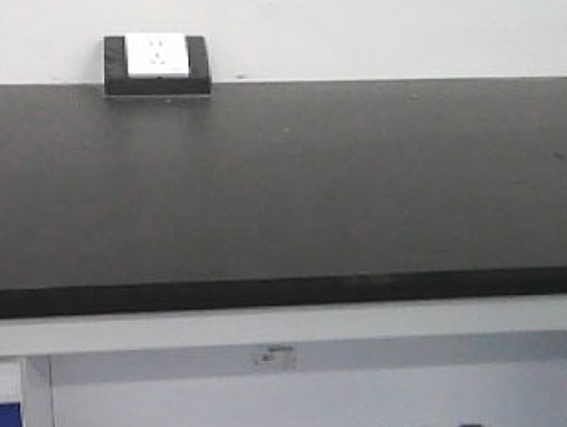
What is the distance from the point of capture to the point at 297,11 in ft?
4.301

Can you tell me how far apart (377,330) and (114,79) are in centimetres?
64.1

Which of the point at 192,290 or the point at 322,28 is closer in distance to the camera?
the point at 192,290

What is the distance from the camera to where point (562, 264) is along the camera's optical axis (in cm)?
70.3

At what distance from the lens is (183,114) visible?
43.96 inches

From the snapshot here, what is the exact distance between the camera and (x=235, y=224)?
0.747 metres

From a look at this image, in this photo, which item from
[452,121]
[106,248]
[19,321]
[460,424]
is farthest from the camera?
[460,424]

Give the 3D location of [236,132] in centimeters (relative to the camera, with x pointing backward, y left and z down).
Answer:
(-103.4, 5.4, -9.1)

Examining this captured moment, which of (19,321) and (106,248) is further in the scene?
(106,248)

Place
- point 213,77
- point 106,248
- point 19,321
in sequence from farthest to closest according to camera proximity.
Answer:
1. point 213,77
2. point 106,248
3. point 19,321

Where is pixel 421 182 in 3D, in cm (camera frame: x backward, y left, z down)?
(-87.8, -13.0, -2.9)

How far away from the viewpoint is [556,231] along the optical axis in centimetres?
76.7

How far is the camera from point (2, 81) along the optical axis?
1247mm

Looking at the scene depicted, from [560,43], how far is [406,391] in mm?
600

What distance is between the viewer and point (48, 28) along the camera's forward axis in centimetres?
123.9

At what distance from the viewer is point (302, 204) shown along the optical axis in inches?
31.68

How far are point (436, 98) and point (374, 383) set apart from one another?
1.288 feet

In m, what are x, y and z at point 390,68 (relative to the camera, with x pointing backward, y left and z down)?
(-1.370, -0.155, -0.212)

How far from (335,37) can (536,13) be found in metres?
0.304

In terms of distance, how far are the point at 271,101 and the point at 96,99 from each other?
0.230 meters

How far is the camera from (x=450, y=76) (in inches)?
54.90

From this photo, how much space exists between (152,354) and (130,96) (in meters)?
0.353
